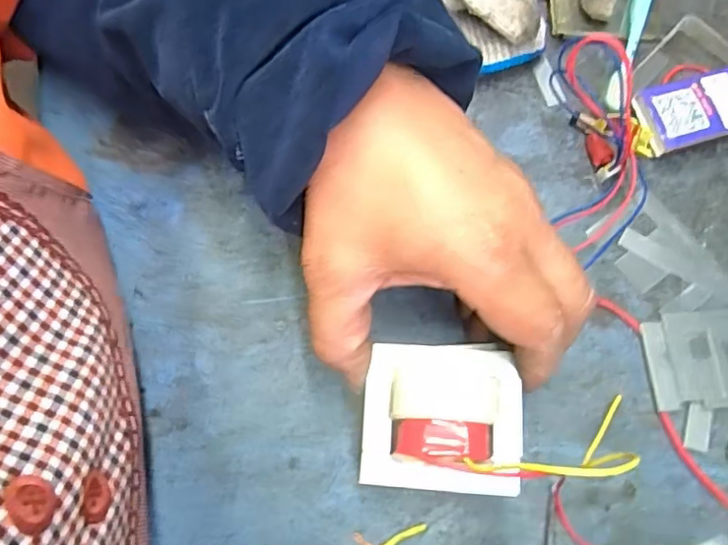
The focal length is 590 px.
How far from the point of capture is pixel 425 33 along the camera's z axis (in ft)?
0.73

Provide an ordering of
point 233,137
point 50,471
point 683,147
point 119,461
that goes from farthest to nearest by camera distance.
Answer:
point 683,147 → point 233,137 → point 119,461 → point 50,471

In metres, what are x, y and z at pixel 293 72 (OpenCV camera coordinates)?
(-0.025, -0.072, 0.212)

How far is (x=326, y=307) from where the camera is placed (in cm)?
23.4

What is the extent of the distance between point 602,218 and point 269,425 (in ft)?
0.67

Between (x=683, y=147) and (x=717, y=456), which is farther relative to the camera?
(x=683, y=147)

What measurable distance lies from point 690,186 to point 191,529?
0.31m

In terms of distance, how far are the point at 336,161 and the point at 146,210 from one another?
146mm

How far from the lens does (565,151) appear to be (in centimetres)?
32.2

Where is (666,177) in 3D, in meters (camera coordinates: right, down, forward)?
(0.166, -0.052, 0.314)

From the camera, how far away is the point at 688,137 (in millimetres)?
305

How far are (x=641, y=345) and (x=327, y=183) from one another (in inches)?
7.13

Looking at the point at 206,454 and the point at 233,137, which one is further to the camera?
the point at 206,454

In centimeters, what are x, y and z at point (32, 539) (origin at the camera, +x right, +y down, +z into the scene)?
(-8.9, 7.2, 16.2)

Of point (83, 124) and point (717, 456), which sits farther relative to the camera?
point (83, 124)

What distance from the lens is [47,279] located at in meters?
0.22

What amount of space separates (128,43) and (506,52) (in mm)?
194

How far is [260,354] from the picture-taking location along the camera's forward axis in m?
0.30

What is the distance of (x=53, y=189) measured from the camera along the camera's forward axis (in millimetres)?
254

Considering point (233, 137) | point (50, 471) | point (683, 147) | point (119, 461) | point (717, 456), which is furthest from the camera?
point (683, 147)

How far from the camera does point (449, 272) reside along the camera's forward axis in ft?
0.69

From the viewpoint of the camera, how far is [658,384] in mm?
280

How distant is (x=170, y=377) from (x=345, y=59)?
179mm
